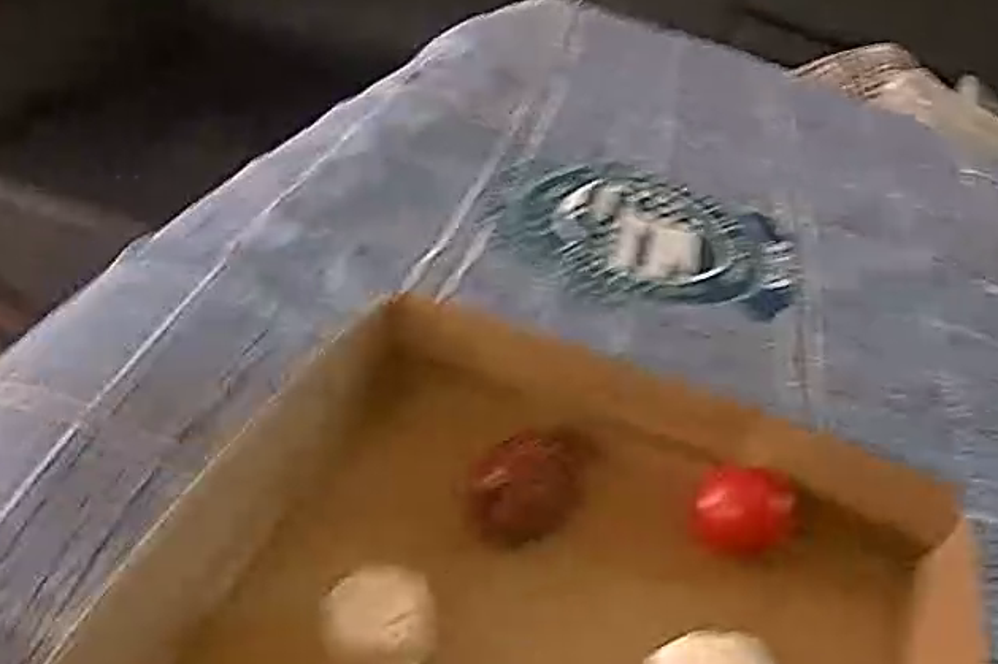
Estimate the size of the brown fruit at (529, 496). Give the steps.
Actual size ≈ 3.5 cm
Opposite edges: (529, 430), (529, 544)
Apparent size = 544 - 430 = 114 px
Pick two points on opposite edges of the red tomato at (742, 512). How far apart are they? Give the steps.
Actual size ≈ 3.4 cm
Opposite edges: (691, 508), (798, 518)
Apparent size = sqrt((798 - 691)^2 + (518 - 508)^2) = 107 px
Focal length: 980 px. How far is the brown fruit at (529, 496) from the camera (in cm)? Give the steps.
Distance = focal length * actual size / apparent size = 980 * 3.5 / 114 = 30.1 cm
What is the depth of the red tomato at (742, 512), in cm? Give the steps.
Distance = focal length * actual size / apparent size = 980 * 3.4 / 107 = 31.1 cm
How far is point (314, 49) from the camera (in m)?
1.356
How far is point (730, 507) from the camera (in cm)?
29.8
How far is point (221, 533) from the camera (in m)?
0.243
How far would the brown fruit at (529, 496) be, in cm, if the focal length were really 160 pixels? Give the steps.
Distance = focal length * actual size / apparent size = 160 * 3.5 / 114 = 4.9 cm
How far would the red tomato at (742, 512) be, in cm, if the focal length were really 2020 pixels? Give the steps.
Distance = focal length * actual size / apparent size = 2020 * 3.4 / 107 = 64.2 cm
